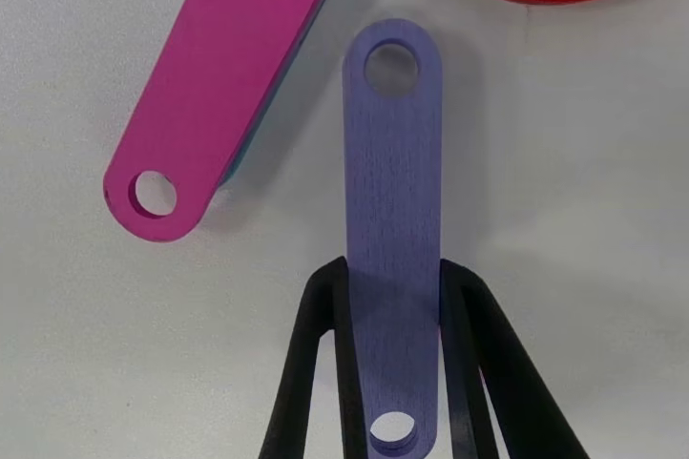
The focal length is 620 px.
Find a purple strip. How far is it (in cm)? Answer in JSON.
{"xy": [392, 174], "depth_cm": 11.1}
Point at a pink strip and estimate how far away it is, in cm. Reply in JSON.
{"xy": [212, 90], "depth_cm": 11.3}
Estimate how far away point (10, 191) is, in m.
0.134
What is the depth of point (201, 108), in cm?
11.4
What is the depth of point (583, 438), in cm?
14.9
